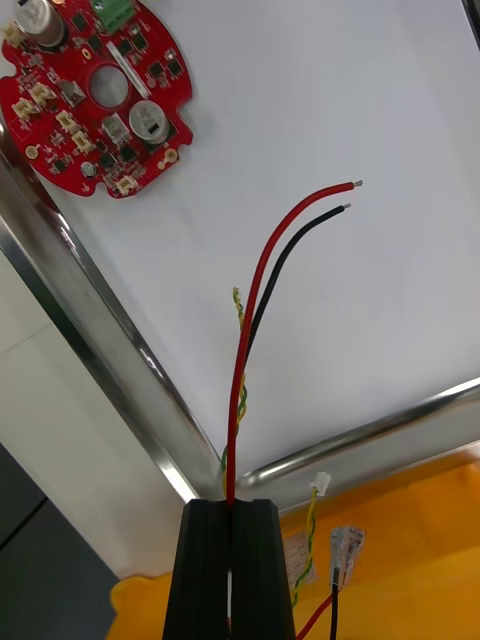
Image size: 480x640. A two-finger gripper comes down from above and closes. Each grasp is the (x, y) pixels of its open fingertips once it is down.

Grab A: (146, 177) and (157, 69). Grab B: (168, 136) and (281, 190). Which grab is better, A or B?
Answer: A

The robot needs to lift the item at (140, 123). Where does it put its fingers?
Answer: [[123, 152], [182, 96]]

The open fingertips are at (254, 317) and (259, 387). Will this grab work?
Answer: No

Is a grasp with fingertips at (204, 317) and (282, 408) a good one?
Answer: Yes

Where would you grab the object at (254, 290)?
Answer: [[227, 261], [297, 305]]

